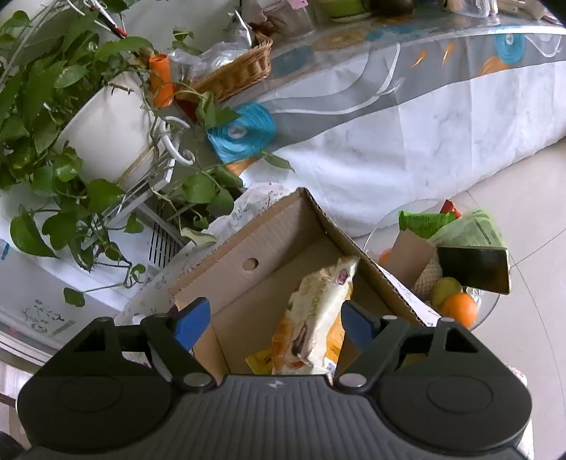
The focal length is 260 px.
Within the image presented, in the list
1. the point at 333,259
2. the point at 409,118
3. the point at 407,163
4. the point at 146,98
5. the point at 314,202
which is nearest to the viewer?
the point at 314,202

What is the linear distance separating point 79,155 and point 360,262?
0.377 meters

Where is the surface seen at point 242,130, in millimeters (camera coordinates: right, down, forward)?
(-50, -171, 375)

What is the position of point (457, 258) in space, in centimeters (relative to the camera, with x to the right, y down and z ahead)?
(31.0, 2.8, 37.0)

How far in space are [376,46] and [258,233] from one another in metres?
0.340

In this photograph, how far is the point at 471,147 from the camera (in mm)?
438

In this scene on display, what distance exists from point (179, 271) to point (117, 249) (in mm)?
200

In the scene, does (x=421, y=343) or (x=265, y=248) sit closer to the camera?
(x=421, y=343)

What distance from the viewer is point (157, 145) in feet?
1.153

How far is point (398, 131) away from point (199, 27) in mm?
522

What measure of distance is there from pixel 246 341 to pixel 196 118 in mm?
362

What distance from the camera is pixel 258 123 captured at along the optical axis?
1.211 ft

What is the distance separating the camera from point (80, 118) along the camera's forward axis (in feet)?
0.810

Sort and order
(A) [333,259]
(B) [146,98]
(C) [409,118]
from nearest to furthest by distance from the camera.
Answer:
(A) [333,259] → (B) [146,98] → (C) [409,118]

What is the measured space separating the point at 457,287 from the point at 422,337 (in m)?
0.377

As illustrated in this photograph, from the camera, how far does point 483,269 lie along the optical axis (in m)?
0.321

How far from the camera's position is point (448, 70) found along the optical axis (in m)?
0.305

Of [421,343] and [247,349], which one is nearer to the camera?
[421,343]

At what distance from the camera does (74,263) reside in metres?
0.398

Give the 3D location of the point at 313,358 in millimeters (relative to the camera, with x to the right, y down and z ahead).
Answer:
(27, 82, 171)

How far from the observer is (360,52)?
0.307 meters

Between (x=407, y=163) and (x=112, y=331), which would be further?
(x=407, y=163)

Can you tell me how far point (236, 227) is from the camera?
1.432 feet
